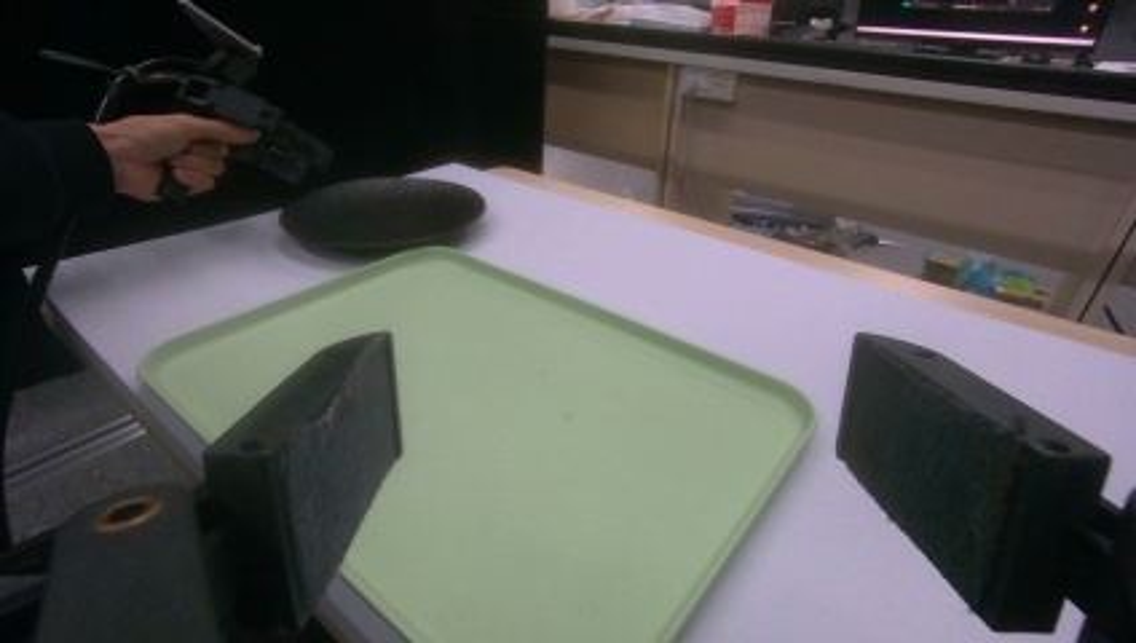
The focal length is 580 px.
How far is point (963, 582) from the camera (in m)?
0.074
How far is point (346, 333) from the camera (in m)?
0.434
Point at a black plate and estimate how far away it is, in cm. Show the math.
Position in the image: (368, 215)
Edges: (282, 221), (483, 207)
Span in pixels = sqrt((483 - 282)**2 + (221 - 207)**2) = 201 px
True span ~ 20.3 cm
Depth = focal length * true span / span in pixels = 580 * 20.3 / 201 = 58.6 cm
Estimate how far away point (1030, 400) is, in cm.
39.2
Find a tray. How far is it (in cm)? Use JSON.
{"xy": [601, 443], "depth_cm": 34.0}
